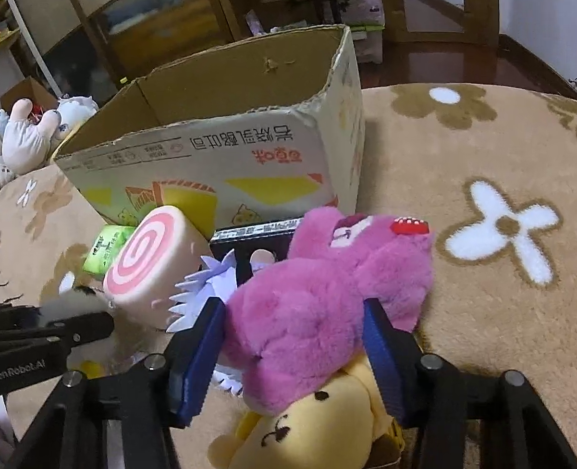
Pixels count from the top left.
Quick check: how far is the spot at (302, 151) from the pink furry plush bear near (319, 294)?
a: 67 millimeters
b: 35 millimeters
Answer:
a
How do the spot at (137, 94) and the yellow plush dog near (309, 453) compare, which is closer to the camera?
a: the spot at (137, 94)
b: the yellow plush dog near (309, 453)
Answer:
b
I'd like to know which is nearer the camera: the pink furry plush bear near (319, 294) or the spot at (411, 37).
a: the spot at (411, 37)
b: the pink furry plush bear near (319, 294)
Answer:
b
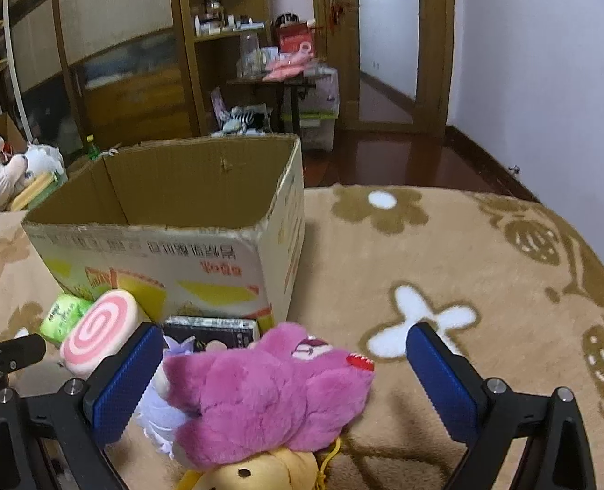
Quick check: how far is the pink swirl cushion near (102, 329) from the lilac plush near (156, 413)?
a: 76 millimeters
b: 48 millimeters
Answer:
a
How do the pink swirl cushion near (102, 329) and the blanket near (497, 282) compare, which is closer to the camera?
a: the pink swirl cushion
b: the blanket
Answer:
a
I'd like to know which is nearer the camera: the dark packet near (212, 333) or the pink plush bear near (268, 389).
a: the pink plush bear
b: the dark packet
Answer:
a
